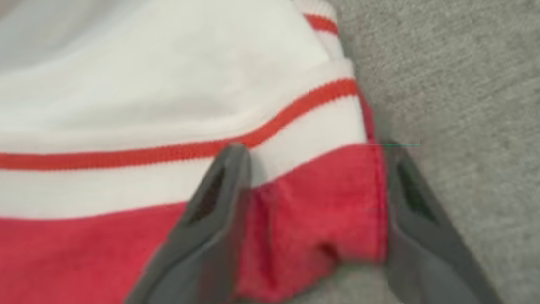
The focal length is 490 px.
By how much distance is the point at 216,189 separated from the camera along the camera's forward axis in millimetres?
93

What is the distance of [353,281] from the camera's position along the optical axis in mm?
91

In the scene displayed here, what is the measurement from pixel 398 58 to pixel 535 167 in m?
0.036

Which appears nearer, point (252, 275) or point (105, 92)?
point (252, 275)

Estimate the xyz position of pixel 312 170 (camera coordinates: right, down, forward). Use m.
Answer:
(0.008, 0.004, 0.097)

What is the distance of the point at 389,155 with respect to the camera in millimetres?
93

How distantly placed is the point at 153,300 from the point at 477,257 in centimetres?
5.2

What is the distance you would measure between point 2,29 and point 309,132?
0.336 ft

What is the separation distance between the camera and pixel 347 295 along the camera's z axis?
0.089 metres

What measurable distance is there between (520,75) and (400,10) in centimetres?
3.1

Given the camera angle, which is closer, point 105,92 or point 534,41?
point 534,41

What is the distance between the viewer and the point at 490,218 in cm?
8.2

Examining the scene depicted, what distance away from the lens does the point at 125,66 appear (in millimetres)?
131

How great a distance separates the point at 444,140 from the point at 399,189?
14 millimetres

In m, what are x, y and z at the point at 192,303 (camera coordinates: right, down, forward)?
(-0.011, 0.022, 0.074)

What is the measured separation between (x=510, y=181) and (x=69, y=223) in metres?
0.098

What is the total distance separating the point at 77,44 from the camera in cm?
14.3

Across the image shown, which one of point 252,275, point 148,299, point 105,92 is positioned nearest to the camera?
point 148,299

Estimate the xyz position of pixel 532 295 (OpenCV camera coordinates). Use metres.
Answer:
(0.041, 0.022, 0.075)

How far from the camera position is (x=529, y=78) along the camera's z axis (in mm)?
88

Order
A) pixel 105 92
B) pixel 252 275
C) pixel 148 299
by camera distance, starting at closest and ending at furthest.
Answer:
pixel 148 299 < pixel 252 275 < pixel 105 92

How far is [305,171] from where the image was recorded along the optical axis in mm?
98
